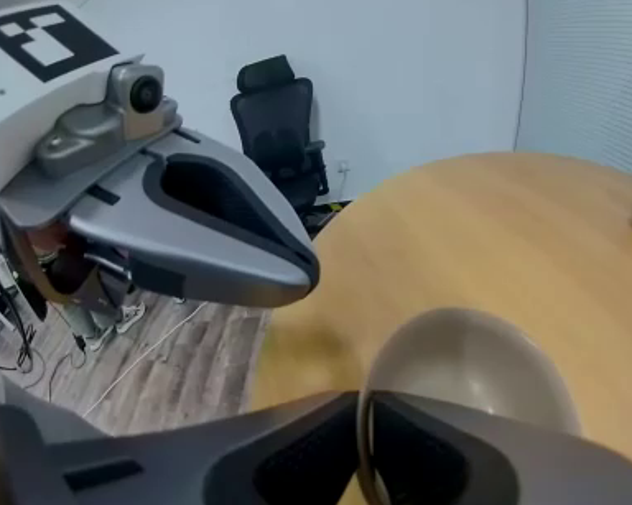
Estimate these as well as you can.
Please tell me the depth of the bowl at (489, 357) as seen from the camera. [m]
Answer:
Approx. 0.12 m.
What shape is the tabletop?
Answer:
The tabletop has a rounded, curved edge.
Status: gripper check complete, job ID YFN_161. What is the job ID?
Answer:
YFN_161
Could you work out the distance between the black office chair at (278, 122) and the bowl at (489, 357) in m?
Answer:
Approx. 1.60 m.
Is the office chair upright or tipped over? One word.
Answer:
Upright
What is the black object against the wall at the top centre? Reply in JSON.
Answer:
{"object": "office chair"}
